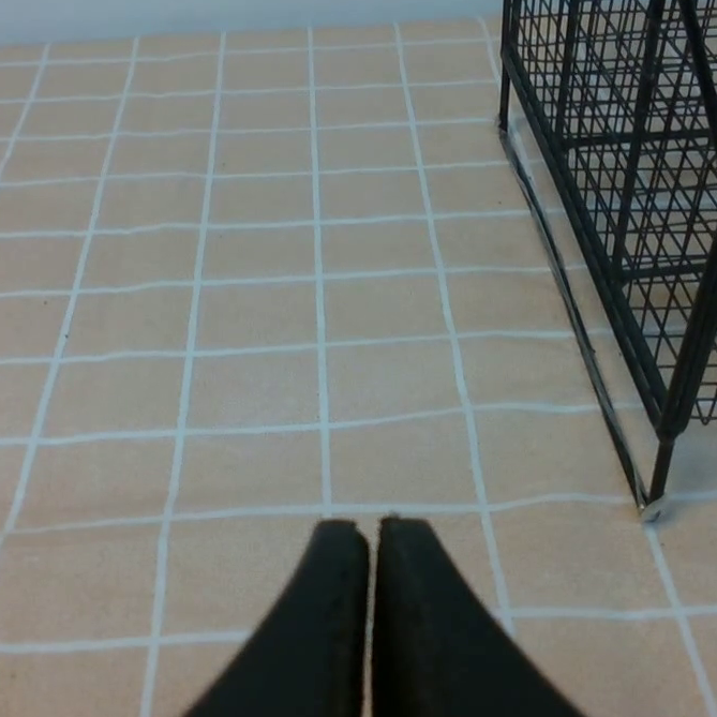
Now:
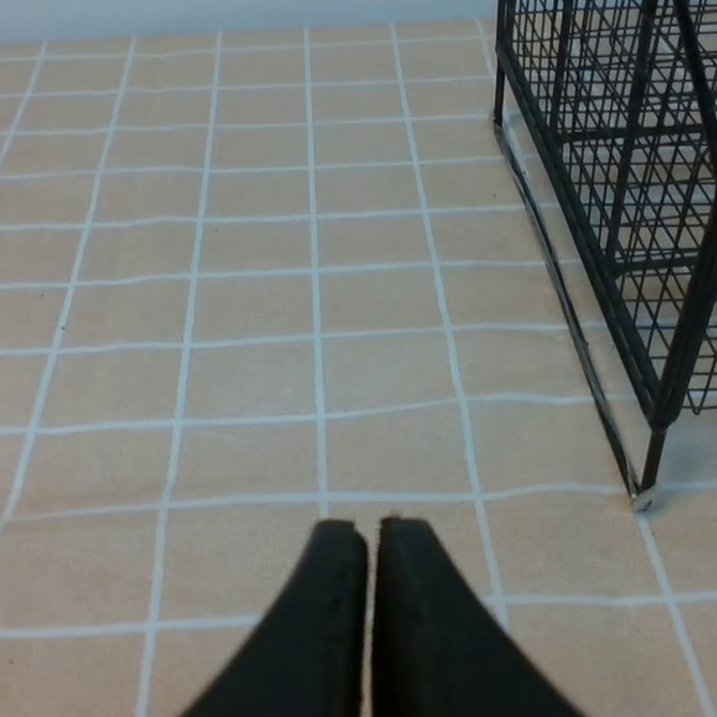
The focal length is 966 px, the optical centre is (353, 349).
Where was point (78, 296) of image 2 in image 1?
[81, 304]
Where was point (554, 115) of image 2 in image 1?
[560, 120]
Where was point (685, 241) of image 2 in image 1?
[693, 248]
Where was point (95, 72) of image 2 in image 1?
[98, 77]
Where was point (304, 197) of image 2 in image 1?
[308, 203]
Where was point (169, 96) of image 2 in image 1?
[172, 101]
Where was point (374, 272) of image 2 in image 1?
[378, 279]
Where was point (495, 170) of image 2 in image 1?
[500, 175]
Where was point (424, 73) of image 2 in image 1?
[429, 76]
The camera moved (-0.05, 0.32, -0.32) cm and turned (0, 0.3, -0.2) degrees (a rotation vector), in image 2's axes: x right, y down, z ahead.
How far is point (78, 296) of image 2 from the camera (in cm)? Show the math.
Same point in image 1: (81, 304)
Lens distortion: small
With the camera's turn undone = (81, 304) rotated by (0, -0.3, 0.2) degrees = (76, 303)
Disparity in y = 303 - 296 = 7 px, too small to triangulate
Depth by eye ≈ 37.1 cm
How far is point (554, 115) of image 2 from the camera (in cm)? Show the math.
Same point in image 1: (560, 120)
Lens distortion: small
With the camera's turn undone = (560, 120) rotated by (0, -0.3, 0.2) degrees = (556, 121)
Disparity in y = 121 - 115 = 6 px, too small to triangulate
Depth by eye ≈ 36.6 cm
